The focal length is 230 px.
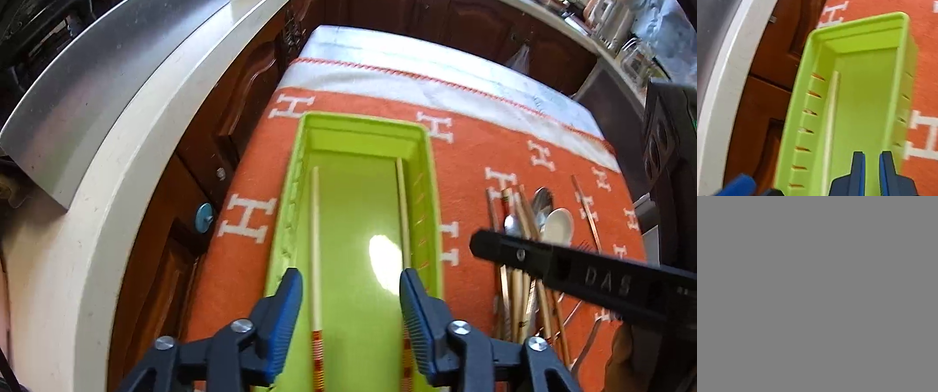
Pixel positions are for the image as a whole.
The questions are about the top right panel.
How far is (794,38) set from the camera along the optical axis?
38.9 cm

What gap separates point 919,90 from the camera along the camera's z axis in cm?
19.1

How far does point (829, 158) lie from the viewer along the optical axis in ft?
0.786

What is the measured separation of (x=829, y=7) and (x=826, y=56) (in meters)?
0.105

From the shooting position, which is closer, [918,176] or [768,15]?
[918,176]

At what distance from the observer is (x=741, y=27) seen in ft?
0.975

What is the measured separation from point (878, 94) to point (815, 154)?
9.8cm

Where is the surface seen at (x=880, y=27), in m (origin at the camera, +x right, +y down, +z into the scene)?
(0.057, -0.066, 0.200)

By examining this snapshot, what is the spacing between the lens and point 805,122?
0.808 feet

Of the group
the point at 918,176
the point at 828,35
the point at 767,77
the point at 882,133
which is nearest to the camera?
the point at 918,176

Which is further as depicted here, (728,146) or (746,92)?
(746,92)

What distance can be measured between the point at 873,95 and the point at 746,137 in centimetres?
21.4

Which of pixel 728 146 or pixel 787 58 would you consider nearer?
pixel 728 146

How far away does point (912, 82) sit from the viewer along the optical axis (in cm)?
19.1

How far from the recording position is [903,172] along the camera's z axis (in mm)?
180

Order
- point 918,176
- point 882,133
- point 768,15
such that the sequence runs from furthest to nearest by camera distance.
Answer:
point 768,15 → point 882,133 → point 918,176

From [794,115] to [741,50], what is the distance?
134 mm

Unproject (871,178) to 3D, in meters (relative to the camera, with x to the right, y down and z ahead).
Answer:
(0.047, 0.073, 0.192)

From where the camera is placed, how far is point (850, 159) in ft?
0.728

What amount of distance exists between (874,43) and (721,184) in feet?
0.894

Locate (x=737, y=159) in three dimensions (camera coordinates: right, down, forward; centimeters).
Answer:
(-12.8, 9.3, 33.1)

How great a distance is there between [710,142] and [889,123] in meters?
0.237

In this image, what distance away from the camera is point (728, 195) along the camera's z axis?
0.538ft
